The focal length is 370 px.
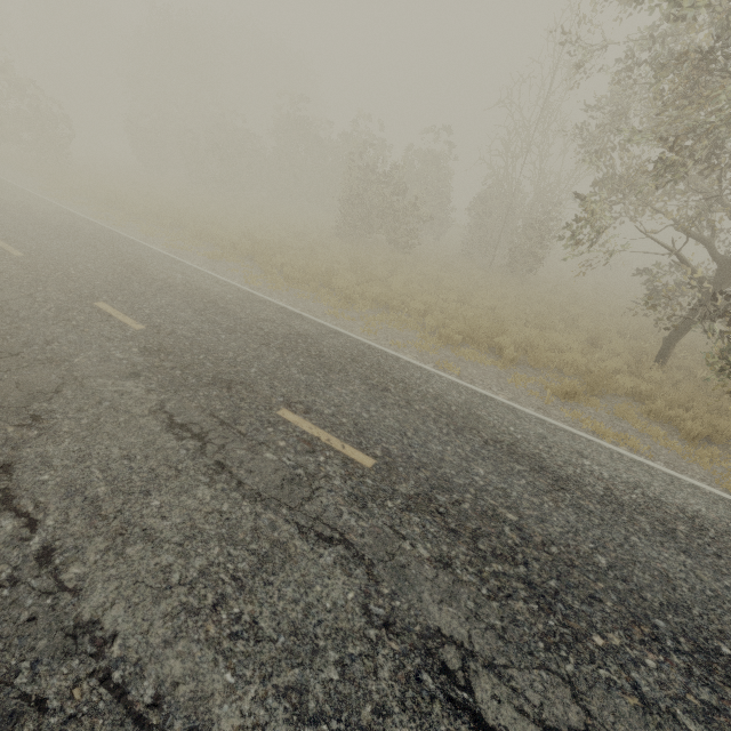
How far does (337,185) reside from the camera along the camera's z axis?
28.1m

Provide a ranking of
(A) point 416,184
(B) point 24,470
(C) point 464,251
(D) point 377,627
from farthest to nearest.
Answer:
(A) point 416,184 → (C) point 464,251 → (B) point 24,470 → (D) point 377,627

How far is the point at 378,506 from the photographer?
13.8 ft

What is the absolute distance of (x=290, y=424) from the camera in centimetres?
520

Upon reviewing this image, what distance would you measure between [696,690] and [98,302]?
33.3ft

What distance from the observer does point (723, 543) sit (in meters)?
4.86

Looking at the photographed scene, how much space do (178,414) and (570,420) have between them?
7.22 m

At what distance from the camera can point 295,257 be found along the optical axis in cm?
1476

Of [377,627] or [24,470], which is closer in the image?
[377,627]

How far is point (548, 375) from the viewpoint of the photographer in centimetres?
928

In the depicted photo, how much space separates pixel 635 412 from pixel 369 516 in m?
7.60

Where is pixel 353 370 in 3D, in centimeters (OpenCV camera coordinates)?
(-23, 10, 706)

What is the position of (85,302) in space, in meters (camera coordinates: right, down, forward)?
(-5.60, -1.27, 7.30)

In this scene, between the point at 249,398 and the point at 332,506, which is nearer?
the point at 332,506

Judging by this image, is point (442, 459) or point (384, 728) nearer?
point (384, 728)

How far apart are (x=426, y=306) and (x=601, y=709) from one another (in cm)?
1035

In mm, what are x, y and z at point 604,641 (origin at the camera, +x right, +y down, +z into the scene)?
(2197, 2532, 3355)

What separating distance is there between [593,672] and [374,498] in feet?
7.97

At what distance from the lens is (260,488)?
13.6 feet

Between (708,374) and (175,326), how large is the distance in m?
14.5

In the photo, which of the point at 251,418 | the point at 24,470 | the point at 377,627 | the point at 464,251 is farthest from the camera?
the point at 464,251

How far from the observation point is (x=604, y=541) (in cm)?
442
